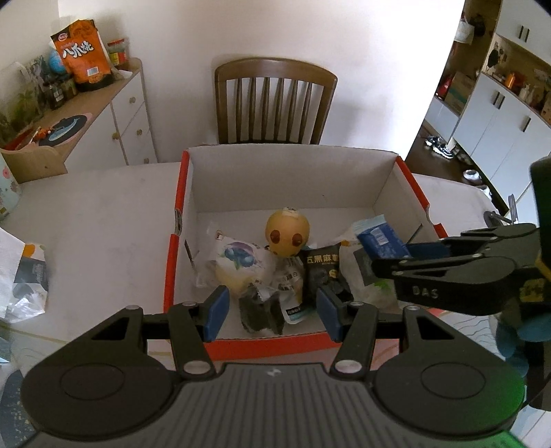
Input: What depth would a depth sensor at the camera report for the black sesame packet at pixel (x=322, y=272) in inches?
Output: 10.2 inches
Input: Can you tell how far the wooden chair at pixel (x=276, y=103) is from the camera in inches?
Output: 37.2 inches
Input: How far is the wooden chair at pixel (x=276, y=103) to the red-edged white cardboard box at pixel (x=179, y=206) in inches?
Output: 34.5 inches
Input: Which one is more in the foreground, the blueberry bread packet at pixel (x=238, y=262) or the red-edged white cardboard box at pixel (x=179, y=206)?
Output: the red-edged white cardboard box
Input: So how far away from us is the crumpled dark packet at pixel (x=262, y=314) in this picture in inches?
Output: 8.8 inches
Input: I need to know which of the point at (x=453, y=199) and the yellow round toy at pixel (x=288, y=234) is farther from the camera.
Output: the point at (x=453, y=199)
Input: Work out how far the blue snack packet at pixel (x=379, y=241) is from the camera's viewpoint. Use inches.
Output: 9.2 inches
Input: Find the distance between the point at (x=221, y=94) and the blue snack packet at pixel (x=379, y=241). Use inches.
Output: 33.2 inches
